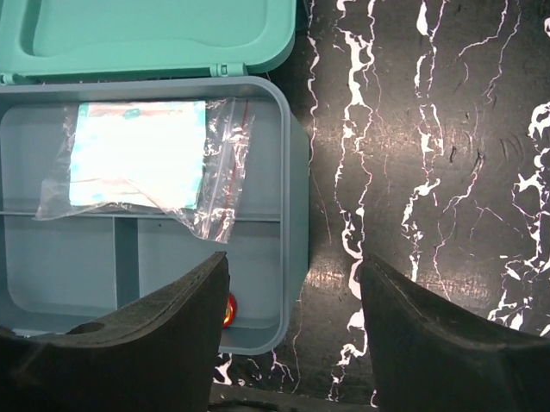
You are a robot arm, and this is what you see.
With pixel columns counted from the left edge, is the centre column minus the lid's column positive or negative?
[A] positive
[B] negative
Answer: A
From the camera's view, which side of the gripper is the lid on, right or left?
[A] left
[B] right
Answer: A
